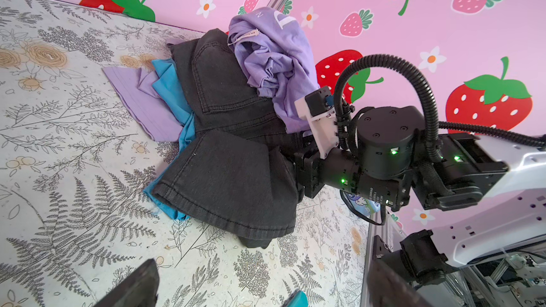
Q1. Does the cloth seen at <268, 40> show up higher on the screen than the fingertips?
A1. yes

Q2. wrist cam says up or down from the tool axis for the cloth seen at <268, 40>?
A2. up

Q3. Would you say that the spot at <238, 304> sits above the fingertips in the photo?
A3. no

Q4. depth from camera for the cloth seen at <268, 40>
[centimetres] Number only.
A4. 36.3

